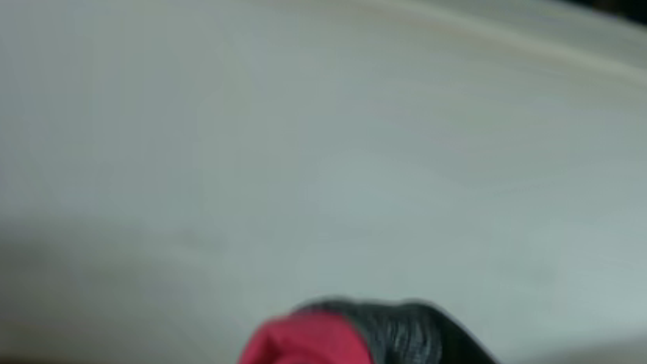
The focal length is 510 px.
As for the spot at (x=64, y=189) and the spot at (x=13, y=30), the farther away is the spot at (x=64, y=189).
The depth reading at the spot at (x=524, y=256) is 40 cm.
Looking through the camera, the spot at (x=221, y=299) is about 42 cm away.
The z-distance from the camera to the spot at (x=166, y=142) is 35 cm.
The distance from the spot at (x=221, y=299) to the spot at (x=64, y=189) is 14 cm.
